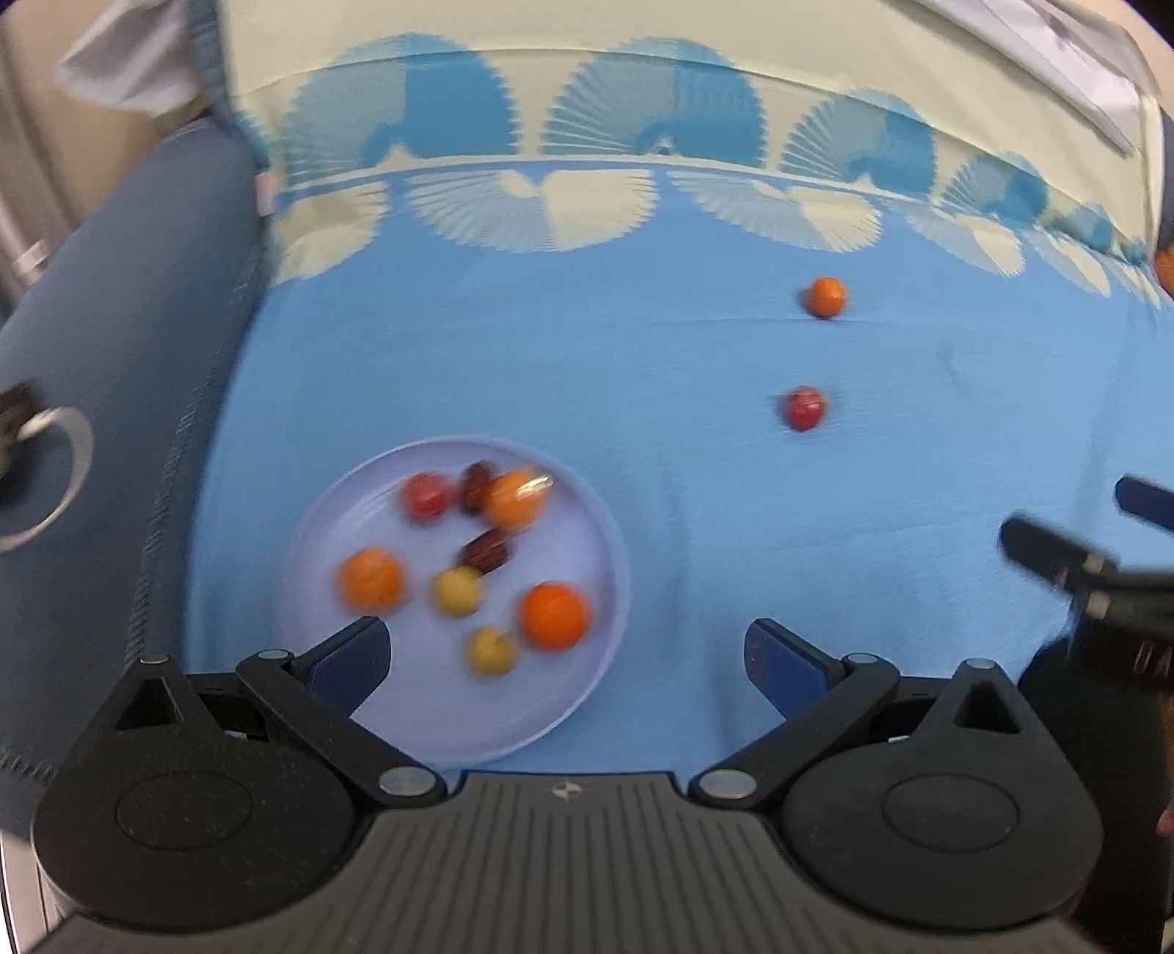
> Wider than 60 mm? I mean the red fruit seen at (425, 494). (yes/no)
No
> Who's farther from the camera here, the red fruit seen at (425, 494) or the blue fan-patterned cloth?
The blue fan-patterned cloth
